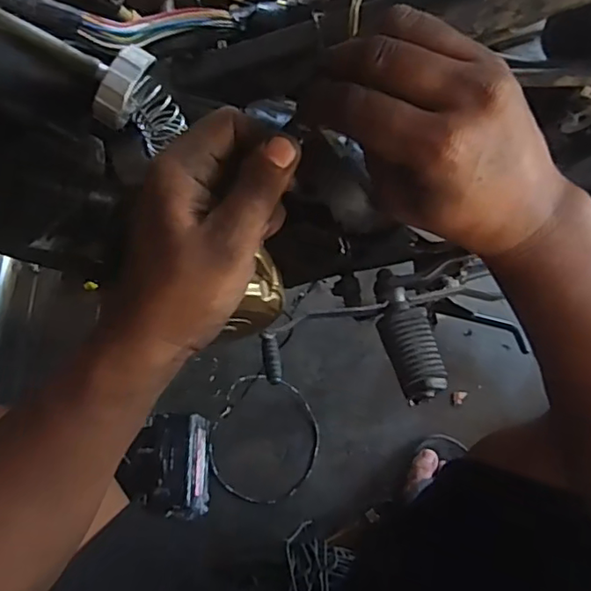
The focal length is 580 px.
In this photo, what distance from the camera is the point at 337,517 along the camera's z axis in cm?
74.0

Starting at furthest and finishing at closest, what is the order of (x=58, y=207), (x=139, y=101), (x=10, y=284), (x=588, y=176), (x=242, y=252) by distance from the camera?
(x=10, y=284) → (x=588, y=176) → (x=58, y=207) → (x=139, y=101) → (x=242, y=252)

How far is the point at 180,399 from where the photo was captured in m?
0.809

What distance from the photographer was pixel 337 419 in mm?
787

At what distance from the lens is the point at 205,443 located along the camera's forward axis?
2.484 ft

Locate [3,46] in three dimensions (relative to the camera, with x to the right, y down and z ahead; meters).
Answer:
(-0.141, -0.121, 0.280)

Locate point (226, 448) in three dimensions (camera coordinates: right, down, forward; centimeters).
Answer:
(-9.3, 20.6, 77.7)

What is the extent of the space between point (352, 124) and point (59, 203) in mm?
284

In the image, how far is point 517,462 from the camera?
386mm

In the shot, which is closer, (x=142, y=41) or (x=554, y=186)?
(x=554, y=186)

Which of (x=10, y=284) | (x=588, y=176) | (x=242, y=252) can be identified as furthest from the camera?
(x=10, y=284)

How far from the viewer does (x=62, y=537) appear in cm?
30.8

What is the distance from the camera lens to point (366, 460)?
30.05 inches

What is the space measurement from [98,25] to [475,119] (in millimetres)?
190

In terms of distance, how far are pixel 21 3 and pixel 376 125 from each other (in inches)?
7.02

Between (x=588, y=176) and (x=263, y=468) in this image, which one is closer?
(x=588, y=176)

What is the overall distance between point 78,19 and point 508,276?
0.807ft

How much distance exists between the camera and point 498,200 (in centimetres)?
25.9

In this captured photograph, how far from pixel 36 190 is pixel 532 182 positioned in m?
0.340

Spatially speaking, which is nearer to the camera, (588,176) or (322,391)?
(588,176)

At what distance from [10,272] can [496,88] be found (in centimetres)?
79.8

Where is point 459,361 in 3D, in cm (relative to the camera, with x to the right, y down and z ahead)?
(22.9, 9.2, 80.8)

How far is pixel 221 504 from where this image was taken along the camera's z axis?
756 millimetres
